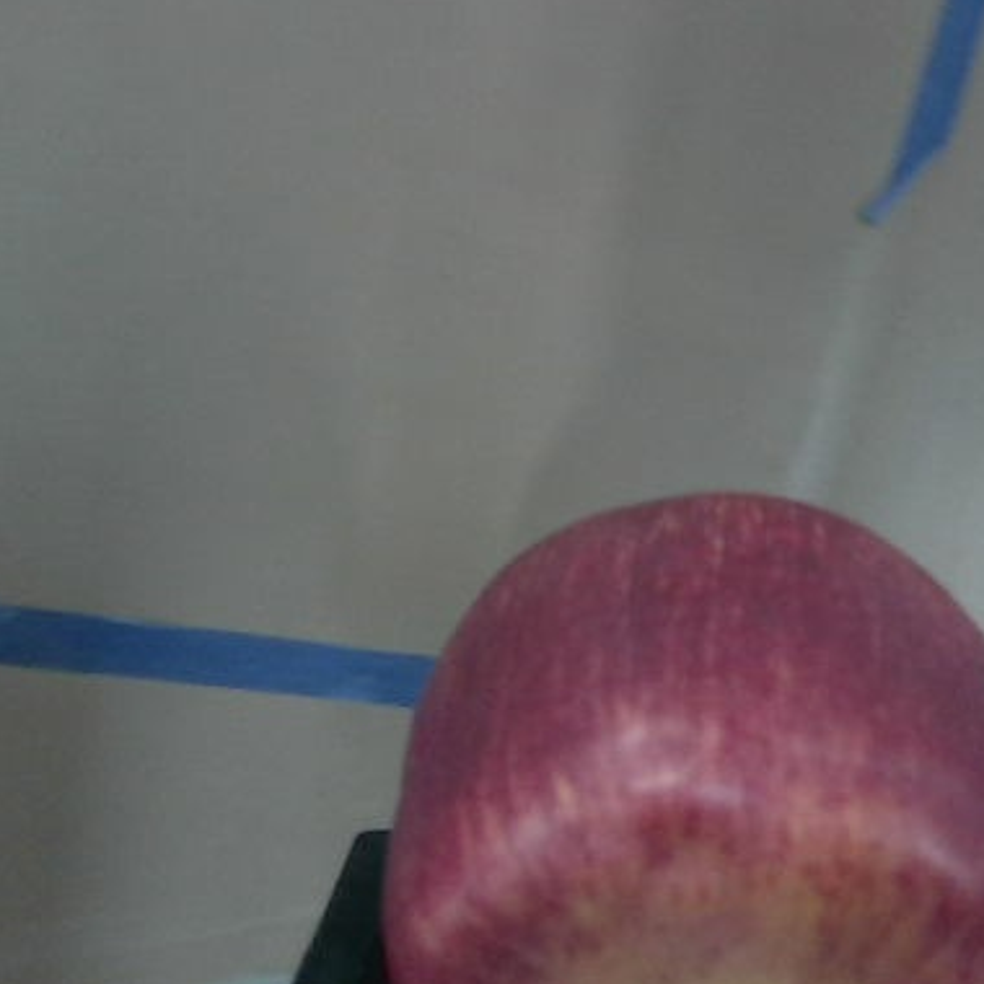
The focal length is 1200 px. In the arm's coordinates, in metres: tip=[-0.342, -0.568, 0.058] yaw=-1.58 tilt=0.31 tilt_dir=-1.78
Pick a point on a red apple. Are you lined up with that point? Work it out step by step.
Red apple: at (731, 814)
Where the gripper would land: (568, 697)
Offset right in the image ≈ -0.011 m (measured parallel to the ground, though from here the point appears right of the landing spot)
Offset up in the image ≈ 0.030 m (measured parallel to the ground, though from here the point appears below the landing spot)
Image right, in the arm's axes = (cos(yaw), sin(yaw)) = (cos(-1.58), sin(-1.58)) = (-0.009, -1.000)
Image up, in the arm's axes = (-sin(yaw), cos(yaw)) = (1.000, -0.009)
Move = offset right * image right + offset up * image up = -0.011 * (-0.009, -1.000) + 0.030 * (1.000, -0.009) = (0.030, 0.011) m
Goal = tip + move = (-0.342, -0.568) + (0.030, 0.011) = (-0.312, -0.557) m
Length of the move = sqrt(0.030^2 + 0.011^2) = 0.032 m
Lined up (within 0.02 m)? 0.032 >= 0.02, so no
